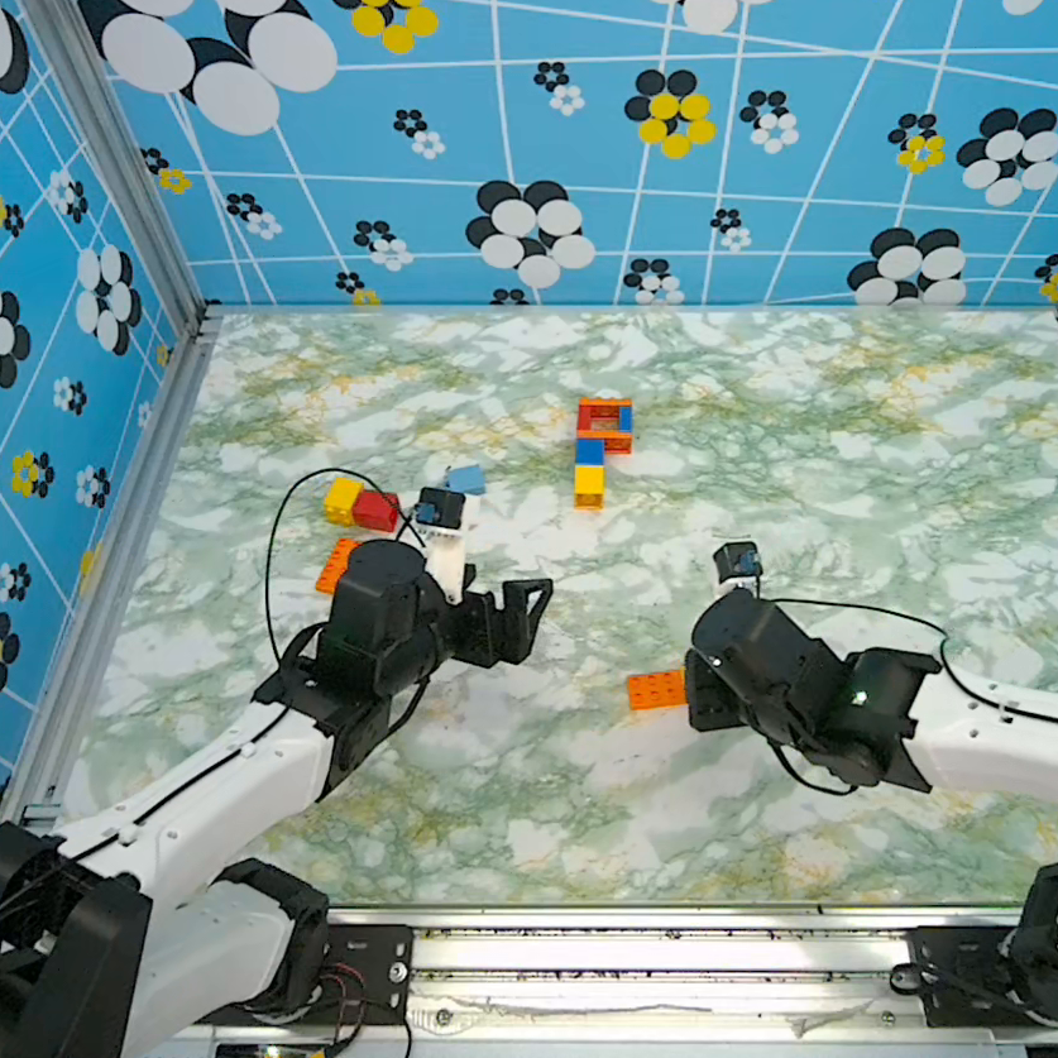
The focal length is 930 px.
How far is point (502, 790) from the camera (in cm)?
84.6
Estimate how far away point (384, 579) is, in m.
0.66
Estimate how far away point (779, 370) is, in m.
1.17
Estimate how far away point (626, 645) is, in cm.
93.4
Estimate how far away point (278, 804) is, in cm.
57.1
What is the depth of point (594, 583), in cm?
98.0
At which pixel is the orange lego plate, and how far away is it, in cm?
(607, 420), 110.4 cm
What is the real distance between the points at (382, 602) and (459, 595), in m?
0.12
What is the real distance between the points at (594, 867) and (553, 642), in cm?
21.0
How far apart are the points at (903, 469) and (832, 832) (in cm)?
41.6
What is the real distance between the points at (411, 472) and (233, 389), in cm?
26.3
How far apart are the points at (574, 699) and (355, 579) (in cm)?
33.1
